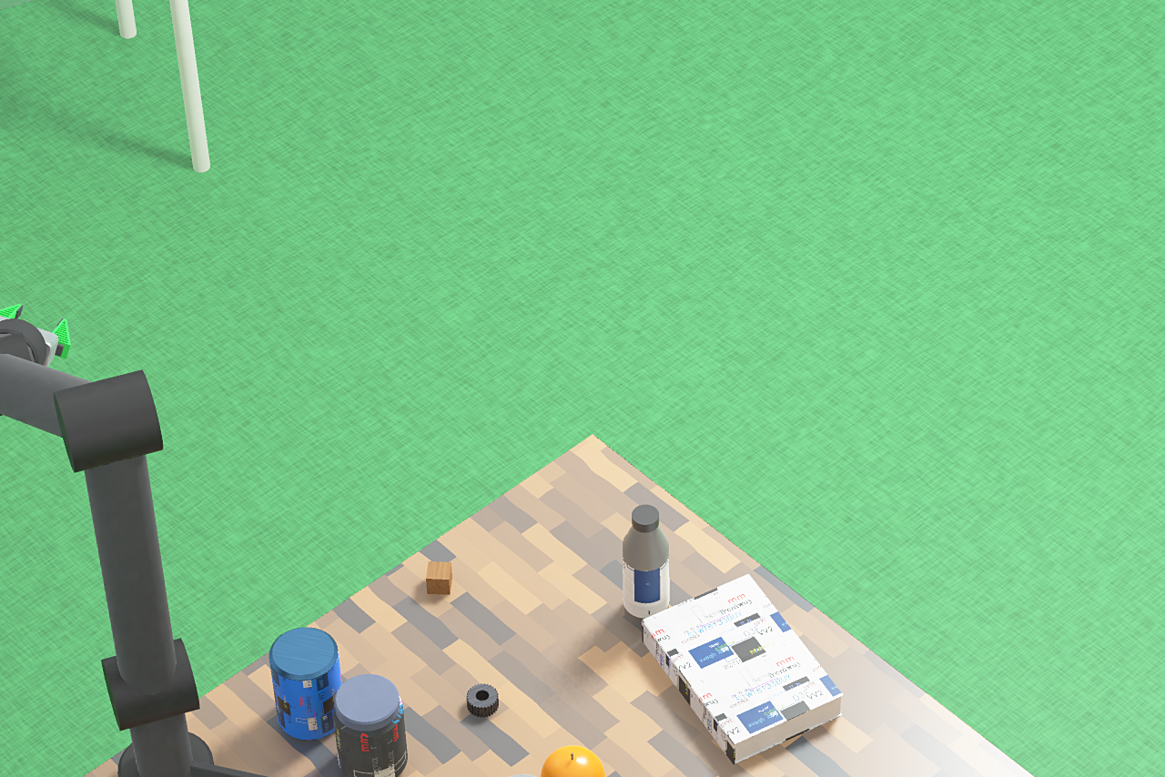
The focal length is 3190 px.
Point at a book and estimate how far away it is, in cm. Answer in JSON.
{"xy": [742, 669], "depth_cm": 347.1}
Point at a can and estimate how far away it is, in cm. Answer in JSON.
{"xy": [305, 681], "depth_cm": 338.3}
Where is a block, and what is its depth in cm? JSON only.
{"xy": [439, 578], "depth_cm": 358.5}
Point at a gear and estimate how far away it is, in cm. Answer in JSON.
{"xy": [480, 704], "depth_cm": 346.7}
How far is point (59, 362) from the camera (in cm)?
488.0
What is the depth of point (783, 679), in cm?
346.0
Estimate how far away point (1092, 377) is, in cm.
481.3
